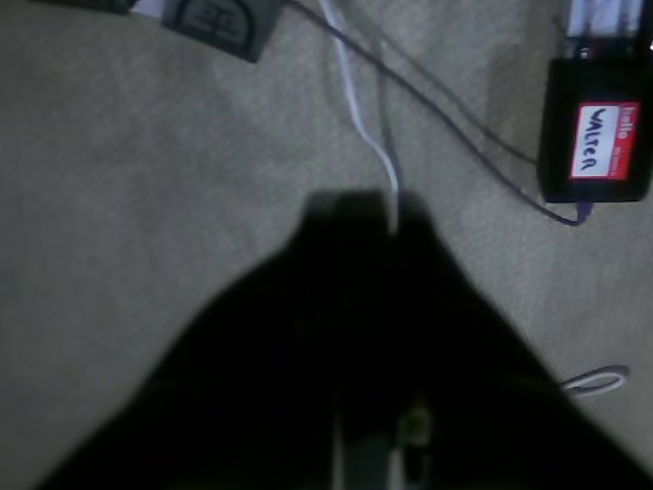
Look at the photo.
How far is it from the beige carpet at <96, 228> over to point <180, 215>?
Best guess: 10.0 centimeters.

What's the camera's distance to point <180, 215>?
Roughly 79.8 centimeters from the viewpoint.

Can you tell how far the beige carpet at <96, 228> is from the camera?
I'd estimate 81.5 centimeters.

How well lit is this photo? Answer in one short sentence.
The photo is dimly lit.

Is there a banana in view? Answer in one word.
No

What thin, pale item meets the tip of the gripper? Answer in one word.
String

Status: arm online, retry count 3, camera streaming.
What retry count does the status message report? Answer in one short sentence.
The retry count is 3.

